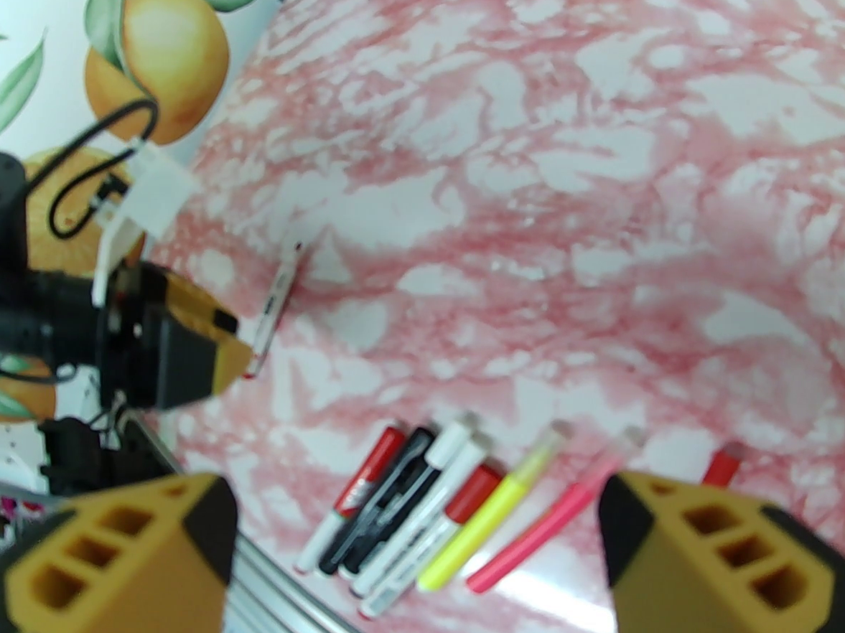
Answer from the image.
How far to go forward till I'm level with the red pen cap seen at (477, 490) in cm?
11.3
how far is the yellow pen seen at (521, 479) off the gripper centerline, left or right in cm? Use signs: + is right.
5.5
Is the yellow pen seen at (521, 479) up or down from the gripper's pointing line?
down
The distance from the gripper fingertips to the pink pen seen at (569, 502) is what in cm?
17.2
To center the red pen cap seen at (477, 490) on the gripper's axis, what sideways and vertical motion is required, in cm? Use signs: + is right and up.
3.1, -14.4
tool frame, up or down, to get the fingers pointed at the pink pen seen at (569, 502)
down
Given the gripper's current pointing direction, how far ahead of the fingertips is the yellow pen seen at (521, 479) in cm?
10.8
